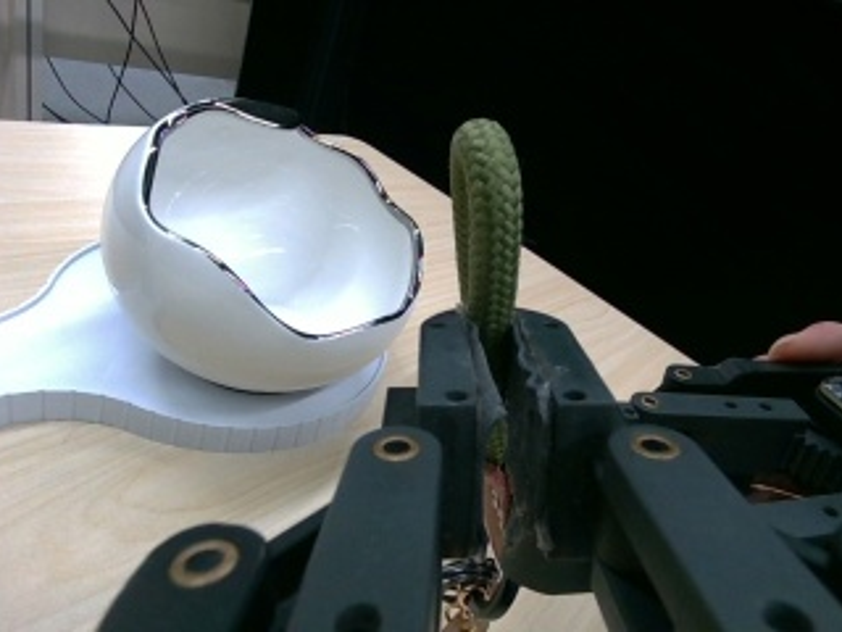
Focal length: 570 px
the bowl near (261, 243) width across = 123 mm
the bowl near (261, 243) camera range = 294 mm
